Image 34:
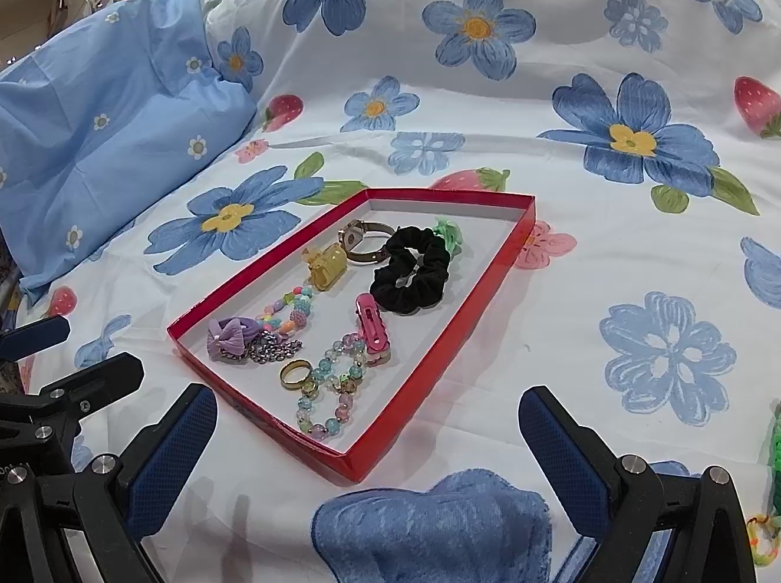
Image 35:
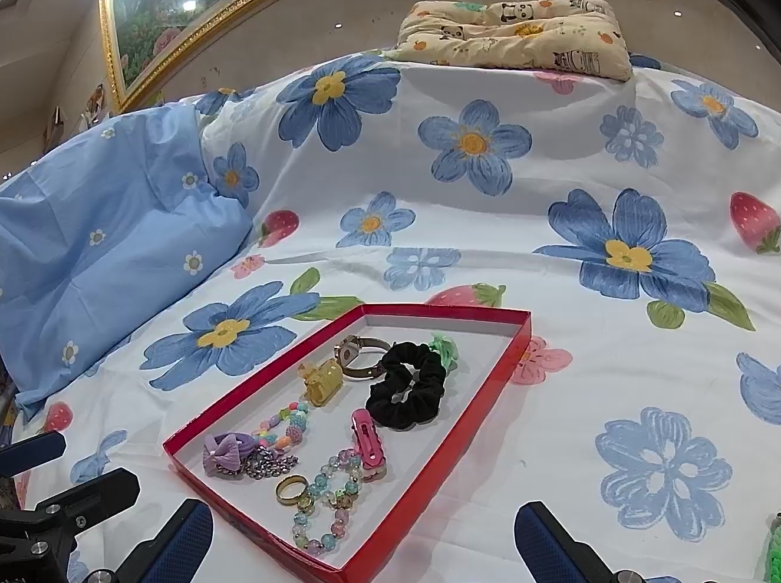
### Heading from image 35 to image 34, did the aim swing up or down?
down

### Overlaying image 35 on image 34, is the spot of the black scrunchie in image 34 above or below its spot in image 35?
above

